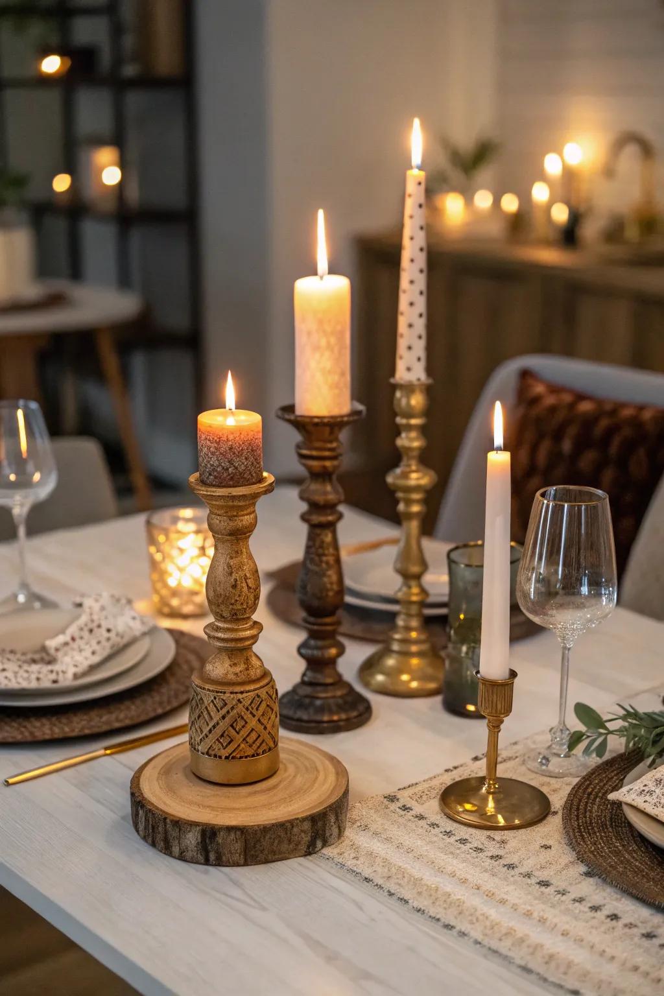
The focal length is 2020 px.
> which of the wooden tree slice coaster and the jute placemat at pixel [364, 616] does the camera see from farther away
jute placemat
> In this picture, how far from the camera is the surface at [163, 529] in m? Number only.
1.73
> Along the viewing direction, how far away is the clear wine glass at pixel [567, 591] in m? Number only.
1.39
> How far is the wooden tree slice coaster at pixel [242, 809] to the clear wine glass at pixel [567, 591] in m? Number only.
0.27
